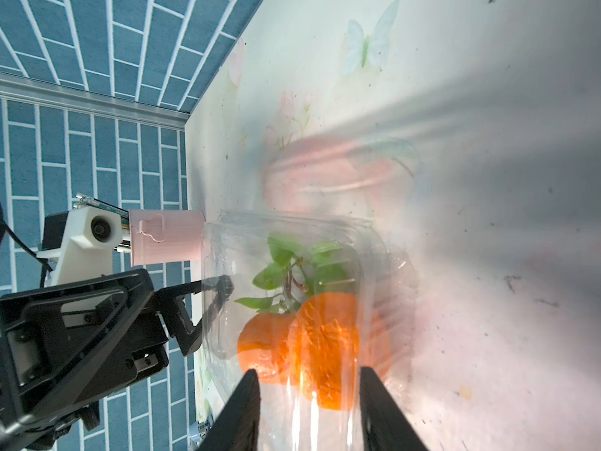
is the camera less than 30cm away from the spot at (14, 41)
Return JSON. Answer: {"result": false}
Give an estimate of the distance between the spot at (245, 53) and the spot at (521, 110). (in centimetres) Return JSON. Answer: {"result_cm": 30.2}
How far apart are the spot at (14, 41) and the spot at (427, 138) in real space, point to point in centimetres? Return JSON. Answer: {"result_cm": 57.6}
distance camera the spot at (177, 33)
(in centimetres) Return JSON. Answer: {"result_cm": 36.9}
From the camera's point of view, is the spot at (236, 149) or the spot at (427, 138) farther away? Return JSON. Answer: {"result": "spot at (236, 149)"}
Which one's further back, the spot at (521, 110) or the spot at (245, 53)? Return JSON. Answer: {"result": "spot at (245, 53)"}
